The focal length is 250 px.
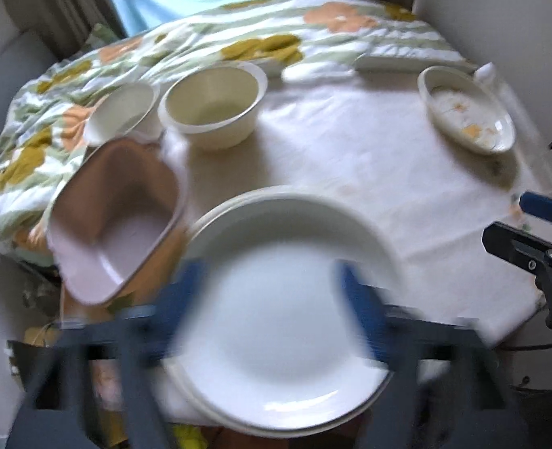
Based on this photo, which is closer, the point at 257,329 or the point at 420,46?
the point at 257,329

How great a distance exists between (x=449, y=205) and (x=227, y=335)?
28.2 centimetres

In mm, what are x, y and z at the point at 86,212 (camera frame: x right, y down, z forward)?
(-225, -9, 233)

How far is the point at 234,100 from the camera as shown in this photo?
0.951 ft

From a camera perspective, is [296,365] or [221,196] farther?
[221,196]

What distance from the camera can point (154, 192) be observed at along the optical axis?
0.264 metres

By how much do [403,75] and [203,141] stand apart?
0.346m

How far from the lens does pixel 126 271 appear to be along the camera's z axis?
23.5 cm

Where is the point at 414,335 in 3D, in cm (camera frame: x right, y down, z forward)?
(4.7, 3.9, 7.0)

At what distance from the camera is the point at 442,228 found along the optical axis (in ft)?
0.777

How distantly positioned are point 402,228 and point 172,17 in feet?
4.920

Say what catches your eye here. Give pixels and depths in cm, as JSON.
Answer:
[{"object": "white bowl", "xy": [125, 112], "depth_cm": 30.3}, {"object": "floral quilt", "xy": [230, 41], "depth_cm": 73.8}, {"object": "pink square dish", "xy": [117, 219], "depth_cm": 25.9}, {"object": "flowered oval dish", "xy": [468, 114], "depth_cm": 29.8}, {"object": "cream bowl", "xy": [214, 108], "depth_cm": 29.1}]

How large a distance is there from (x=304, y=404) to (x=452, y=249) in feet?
0.711

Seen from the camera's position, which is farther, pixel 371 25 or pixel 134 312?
pixel 371 25

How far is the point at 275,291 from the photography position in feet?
0.724

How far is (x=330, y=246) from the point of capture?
0.736ft

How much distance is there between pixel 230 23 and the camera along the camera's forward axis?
78.0 cm

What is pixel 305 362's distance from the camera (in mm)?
198
